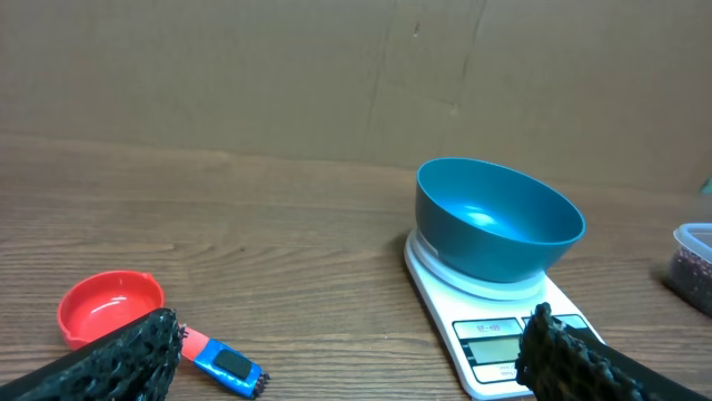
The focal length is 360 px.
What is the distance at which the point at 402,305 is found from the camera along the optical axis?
35.0 centimetres

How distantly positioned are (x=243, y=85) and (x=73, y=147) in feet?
0.832

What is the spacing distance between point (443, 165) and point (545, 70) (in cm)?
35.5

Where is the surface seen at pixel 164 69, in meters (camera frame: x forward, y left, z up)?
(0.512, 0.276, 0.189)

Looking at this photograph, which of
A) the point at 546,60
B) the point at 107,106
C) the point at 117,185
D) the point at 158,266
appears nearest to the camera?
the point at 158,266

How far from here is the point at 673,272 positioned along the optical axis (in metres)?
0.452

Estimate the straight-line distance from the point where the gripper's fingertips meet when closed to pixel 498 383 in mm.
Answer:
235

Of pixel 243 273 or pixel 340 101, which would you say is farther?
pixel 340 101

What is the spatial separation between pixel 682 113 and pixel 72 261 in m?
1.013

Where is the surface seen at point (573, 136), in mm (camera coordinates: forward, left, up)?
(697, -420, 127)

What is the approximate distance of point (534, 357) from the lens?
9.1 cm

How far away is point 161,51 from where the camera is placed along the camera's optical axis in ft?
1.643

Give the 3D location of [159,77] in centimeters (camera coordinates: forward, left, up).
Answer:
(51.6, 28.4, 17.9)

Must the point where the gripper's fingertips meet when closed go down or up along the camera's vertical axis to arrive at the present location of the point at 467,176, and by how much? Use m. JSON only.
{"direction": "up", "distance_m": 0.064}

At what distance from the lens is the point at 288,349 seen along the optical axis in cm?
28.6

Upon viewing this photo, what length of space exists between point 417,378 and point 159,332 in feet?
0.801

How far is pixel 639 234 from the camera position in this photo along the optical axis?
583 millimetres

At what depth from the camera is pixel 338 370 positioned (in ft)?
0.914

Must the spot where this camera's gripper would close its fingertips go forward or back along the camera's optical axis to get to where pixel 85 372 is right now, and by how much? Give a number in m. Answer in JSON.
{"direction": "back", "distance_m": 0.032}

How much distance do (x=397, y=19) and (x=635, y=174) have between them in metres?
0.625

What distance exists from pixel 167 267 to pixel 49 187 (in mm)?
211

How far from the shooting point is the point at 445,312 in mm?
321

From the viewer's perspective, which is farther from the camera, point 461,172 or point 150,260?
point 461,172

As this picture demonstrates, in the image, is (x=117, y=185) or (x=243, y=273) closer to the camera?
(x=243, y=273)

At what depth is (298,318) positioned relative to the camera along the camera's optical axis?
0.316 meters

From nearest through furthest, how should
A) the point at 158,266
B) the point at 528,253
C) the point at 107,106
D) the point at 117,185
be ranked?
1. the point at 528,253
2. the point at 158,266
3. the point at 117,185
4. the point at 107,106

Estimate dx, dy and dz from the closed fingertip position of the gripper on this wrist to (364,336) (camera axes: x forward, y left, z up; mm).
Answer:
(215, -7, -82)
